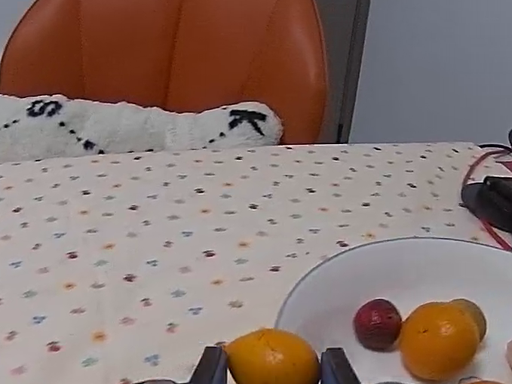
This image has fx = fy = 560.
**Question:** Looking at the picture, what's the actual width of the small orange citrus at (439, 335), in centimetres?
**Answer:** 3.9

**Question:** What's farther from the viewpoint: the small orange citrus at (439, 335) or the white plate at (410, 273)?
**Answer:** white plate

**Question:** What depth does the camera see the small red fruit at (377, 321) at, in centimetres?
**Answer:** 27.4

